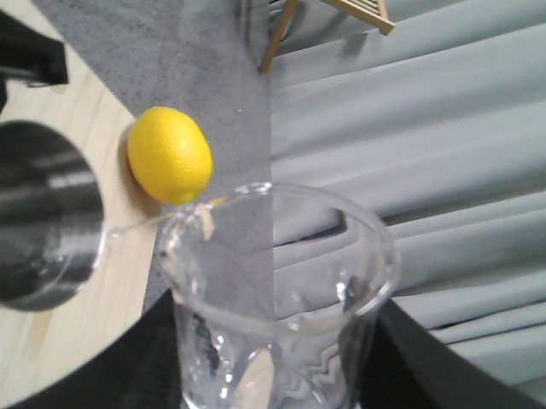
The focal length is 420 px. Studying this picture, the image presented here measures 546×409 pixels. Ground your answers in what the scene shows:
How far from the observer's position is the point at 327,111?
81.2cm

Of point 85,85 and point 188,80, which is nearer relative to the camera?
point 85,85

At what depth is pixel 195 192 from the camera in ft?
1.15

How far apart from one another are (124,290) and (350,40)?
74.0 centimetres

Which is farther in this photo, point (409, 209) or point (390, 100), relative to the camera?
point (390, 100)

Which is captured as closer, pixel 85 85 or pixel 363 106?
pixel 85 85

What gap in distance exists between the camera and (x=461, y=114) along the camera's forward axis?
2.434 ft

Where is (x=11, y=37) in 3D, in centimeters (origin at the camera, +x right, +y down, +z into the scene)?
(-9.8, -5.9, 15.6)

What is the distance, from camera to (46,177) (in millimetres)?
118

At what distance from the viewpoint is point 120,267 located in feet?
1.04

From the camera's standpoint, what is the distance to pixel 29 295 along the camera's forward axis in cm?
11.0

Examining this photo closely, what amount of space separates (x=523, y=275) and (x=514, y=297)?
0.151 feet

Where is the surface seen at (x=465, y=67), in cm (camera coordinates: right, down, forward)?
(32.7, -22.1, 72.8)

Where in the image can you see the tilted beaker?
[281, 290]

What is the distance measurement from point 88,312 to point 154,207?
118 mm

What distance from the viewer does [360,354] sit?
8.4 centimetres

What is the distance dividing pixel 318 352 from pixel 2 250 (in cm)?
9.2

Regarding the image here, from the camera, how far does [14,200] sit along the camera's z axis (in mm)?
116
